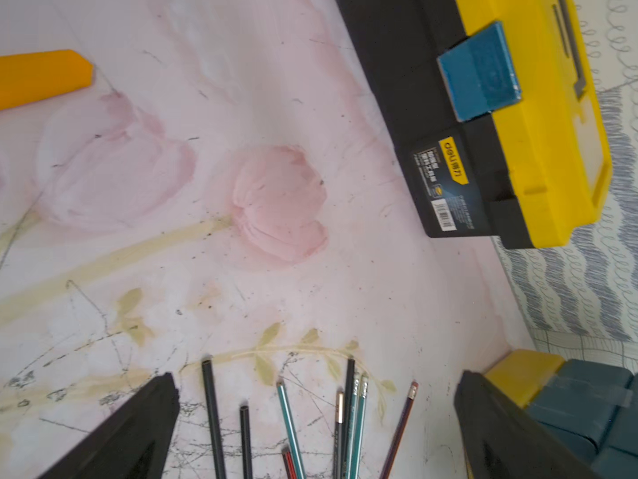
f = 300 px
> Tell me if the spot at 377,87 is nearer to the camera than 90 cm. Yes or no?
yes
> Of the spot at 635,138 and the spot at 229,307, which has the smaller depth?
the spot at 229,307
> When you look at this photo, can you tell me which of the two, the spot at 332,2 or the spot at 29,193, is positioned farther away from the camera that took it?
the spot at 332,2
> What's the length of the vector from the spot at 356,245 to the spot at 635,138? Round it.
39 cm
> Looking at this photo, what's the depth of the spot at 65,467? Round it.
6 cm
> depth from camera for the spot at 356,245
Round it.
34 cm
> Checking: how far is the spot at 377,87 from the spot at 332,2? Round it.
11 cm
